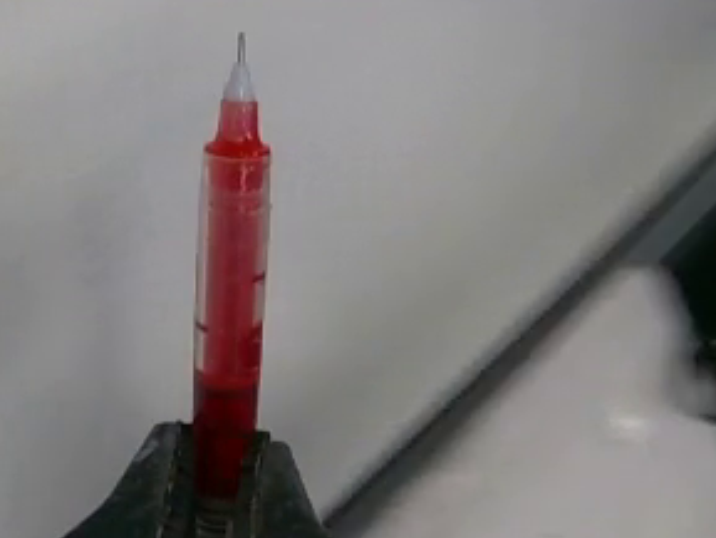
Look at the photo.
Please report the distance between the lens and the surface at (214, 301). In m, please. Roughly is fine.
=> 0.13
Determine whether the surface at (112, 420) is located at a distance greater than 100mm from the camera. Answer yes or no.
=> yes
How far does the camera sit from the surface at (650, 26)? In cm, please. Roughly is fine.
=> 37
